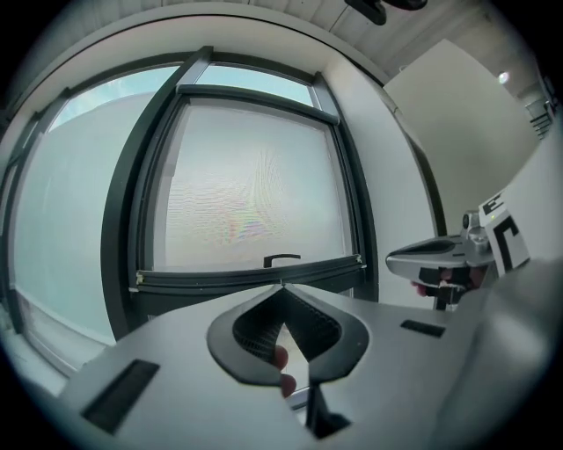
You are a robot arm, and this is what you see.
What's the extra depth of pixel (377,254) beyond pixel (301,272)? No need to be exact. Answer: around 7cm
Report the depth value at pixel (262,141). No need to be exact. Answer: around 54cm
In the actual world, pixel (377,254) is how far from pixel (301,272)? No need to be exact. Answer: around 36cm
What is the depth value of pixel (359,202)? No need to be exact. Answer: around 55cm
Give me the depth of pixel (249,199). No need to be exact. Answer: around 47cm
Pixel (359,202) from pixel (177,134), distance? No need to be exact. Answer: around 84cm
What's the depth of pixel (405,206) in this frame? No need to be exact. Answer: around 39cm
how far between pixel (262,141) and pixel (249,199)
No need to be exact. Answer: around 29cm
